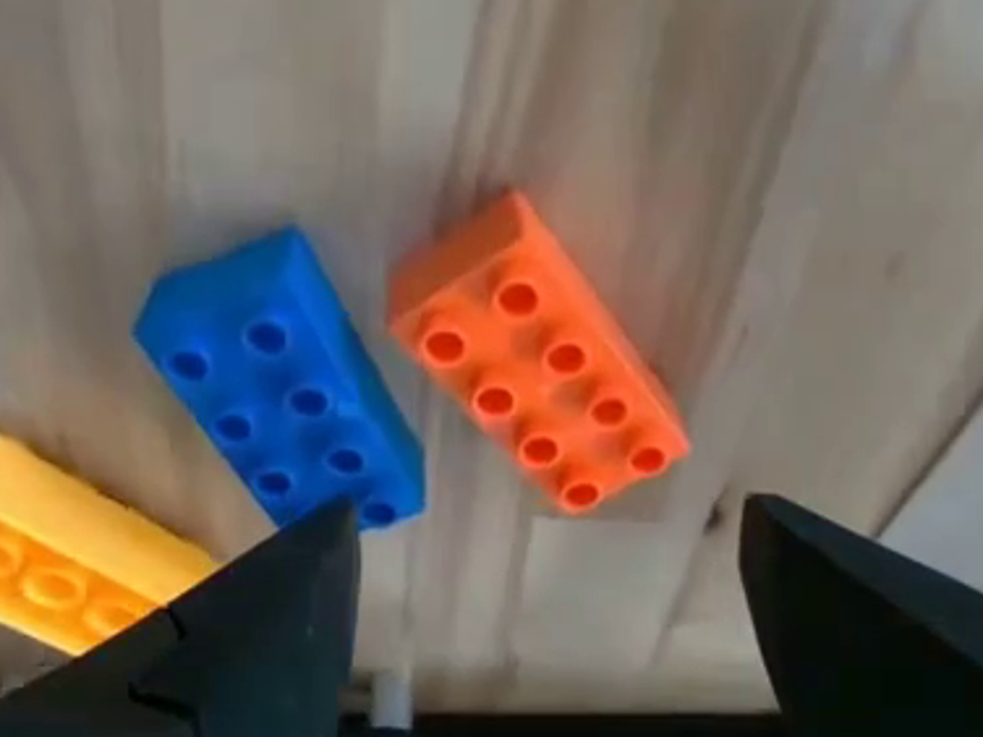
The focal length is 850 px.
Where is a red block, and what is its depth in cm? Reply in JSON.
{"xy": [537, 351], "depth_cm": 16.0}
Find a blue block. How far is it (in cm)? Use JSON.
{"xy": [281, 382], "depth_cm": 16.3}
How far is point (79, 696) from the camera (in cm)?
6.0
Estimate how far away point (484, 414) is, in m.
0.166
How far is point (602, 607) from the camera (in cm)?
24.2
